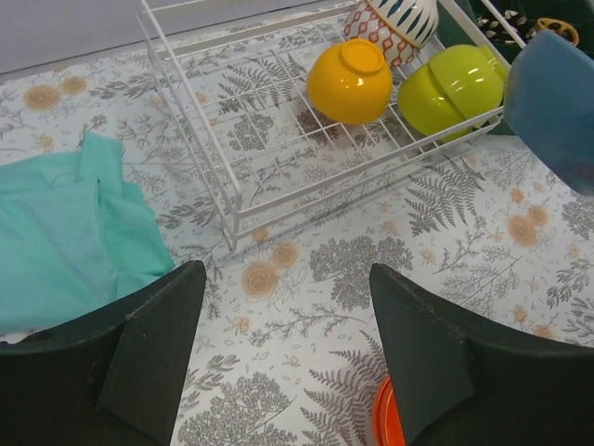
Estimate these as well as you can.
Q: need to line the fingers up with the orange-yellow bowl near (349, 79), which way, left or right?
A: right
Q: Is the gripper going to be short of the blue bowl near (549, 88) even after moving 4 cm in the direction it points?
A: yes
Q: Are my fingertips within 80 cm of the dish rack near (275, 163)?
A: yes
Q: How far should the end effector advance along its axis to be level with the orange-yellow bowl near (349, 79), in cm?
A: 31.8 cm
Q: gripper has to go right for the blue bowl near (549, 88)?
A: yes
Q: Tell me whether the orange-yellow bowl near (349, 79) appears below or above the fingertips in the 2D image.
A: above
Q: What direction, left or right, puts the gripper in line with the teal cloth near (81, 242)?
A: left
